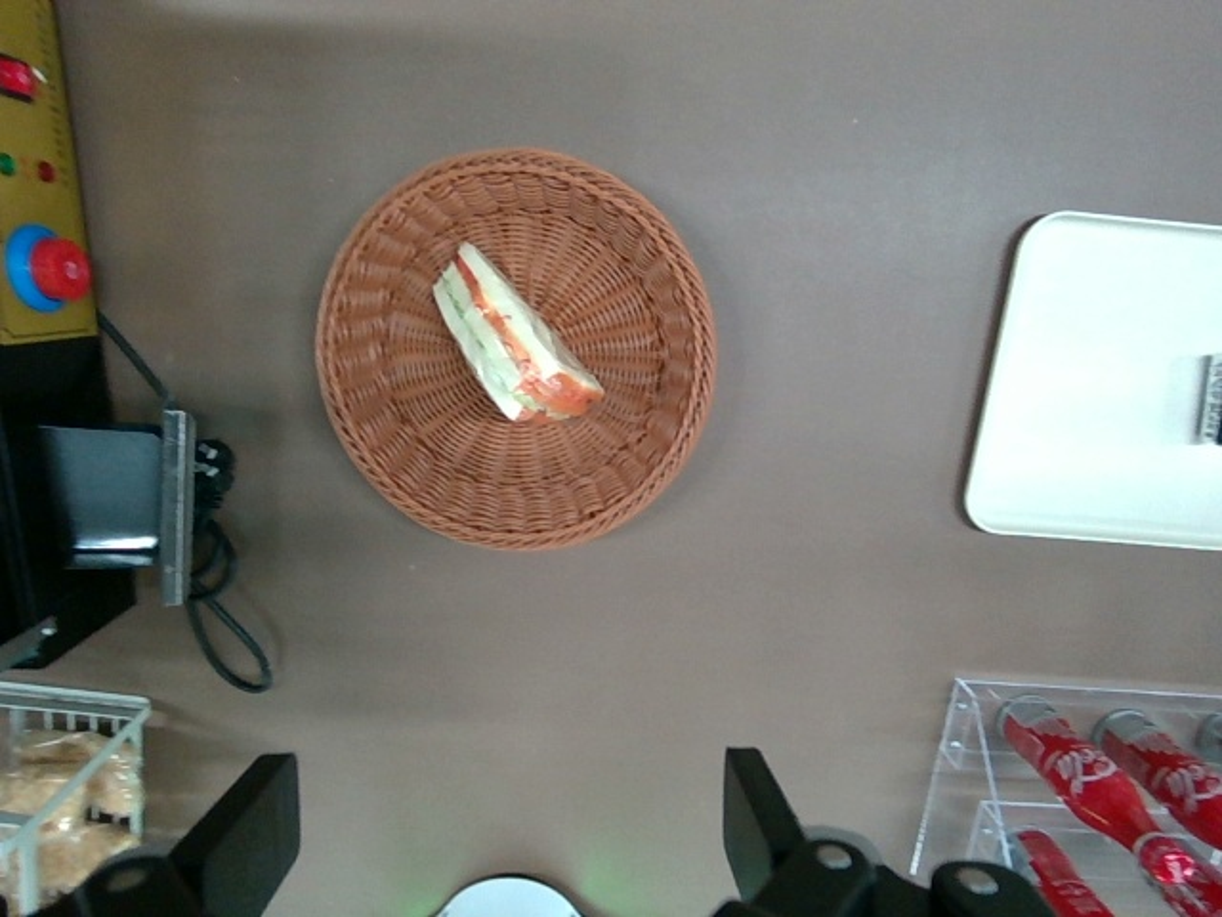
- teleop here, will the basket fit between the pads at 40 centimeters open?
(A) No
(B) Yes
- (B)
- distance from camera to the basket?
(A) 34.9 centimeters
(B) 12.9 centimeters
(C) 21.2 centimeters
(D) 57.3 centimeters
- (D)
